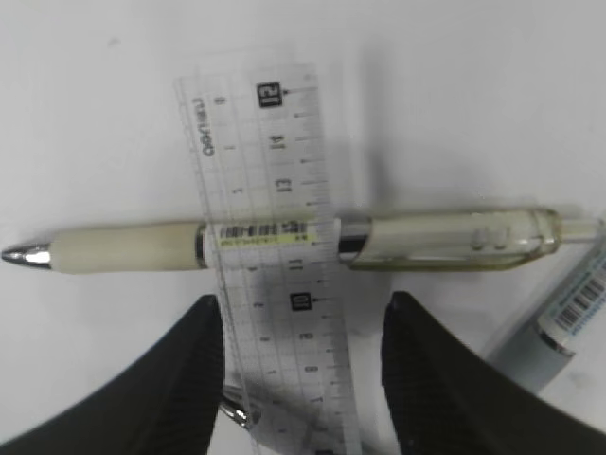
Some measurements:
Query: Could you estimate how far the spot at (124, 76) is from the camera? No need to be exact.
Result: 4 inches
Query: what is distance of the cream pen at (133, 246) to the camera
No need to be exact.
Result: 5 inches
Query: Is the spot at (414, 363) nearer the camera than the spot at (133, 404), or is it the reverse?
Result: the spot at (133, 404)
Query: Which of these two is further from the camera: the spot at (522, 63), the spot at (399, 287)?
Result: the spot at (399, 287)
Query: Depth to the spot at (52, 187), please. No need to be exact.
Result: 5 inches
Query: How much distance separates the camera from the spot at (391, 15)? No need to be exact.
Result: 4 inches
